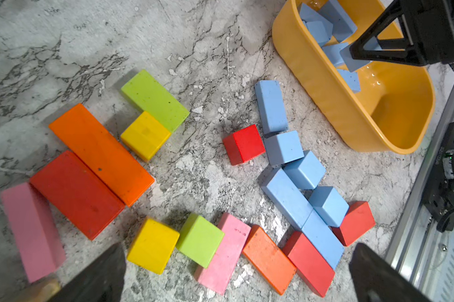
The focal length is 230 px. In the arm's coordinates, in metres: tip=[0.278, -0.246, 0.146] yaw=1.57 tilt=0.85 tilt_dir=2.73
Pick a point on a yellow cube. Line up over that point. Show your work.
Yellow cube: at (153, 246)
Going straight down, the gripper lands at: (175, 222)
Error right in the picture ≈ -0.022 m
Error up in the picture ≈ -0.012 m
Picture right, in the arm's axes = (cos(yaw), sin(yaw)) = (cos(1.57), sin(1.57)) = (0.001, 1.000)
Picture up, in the arm's axes = (-sin(yaw), cos(yaw)) = (-1.000, 0.001)
Move = error right * picture right + error up * picture up = -0.022 * (0.001, 1.000) + (-0.012) * (-1.000, 0.001) = (0.012, -0.022) m
Target = tip + move = (0.278, -0.246) + (0.012, -0.022) = (0.290, -0.268) m
Length of the move = sqrt(0.012^2 + (-0.022)^2) = 0.025 m
Lined up before the move (within 0.02 m)? 0.025 >= 0.02, so no
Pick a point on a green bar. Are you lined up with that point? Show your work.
Green bar: at (148, 94)
Going straight down, the gripper lands at: (175, 222)
Error right in the picture ≈ -0.035 m
Error up in the picture ≈ 0.106 m
Picture right, in the arm's axes = (cos(yaw), sin(yaw)) = (cos(1.57), sin(1.57)) = (0.001, 1.000)
Picture up, in the arm's axes = (-sin(yaw), cos(yaw)) = (-1.000, 0.001)
Move = error right * picture right + error up * picture up = -0.035 * (0.001, 1.000) + 0.106 * (-1.000, 0.001) = (-0.106, -0.035) m
Target = tip + move = (0.278, -0.246) + (-0.106, -0.035) = (0.172, -0.281) m
Length of the move = sqrt((-0.106)^2 + (-0.035)^2) = 0.112 m
Lined up (within 0.02 m)? 0.112 >= 0.02, so no
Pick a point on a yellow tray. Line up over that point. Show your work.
Yellow tray: at (395, 110)
Going straight down, the gripper lands at: (175, 222)
Error right in the picture ≈ 0.313 m
Error up in the picture ≈ 0.138 m
Picture right, in the arm's axes = (cos(yaw), sin(yaw)) = (cos(1.57), sin(1.57)) = (0.001, 1.000)
Picture up, in the arm's axes = (-sin(yaw), cos(yaw)) = (-1.000, 0.001)
Move = error right * picture right + error up * picture up = 0.313 * (0.001, 1.000) + 0.138 * (-1.000, 0.001) = (-0.138, 0.313) m
Target = tip + move = (0.278, -0.246) + (-0.138, 0.313) = (0.140, 0.067) m
Length of the move = sqrt((-0.138)^2 + 0.313^2) = 0.342 m
Lined up before the move (within 0.02 m)? 0.342 >= 0.02, so no
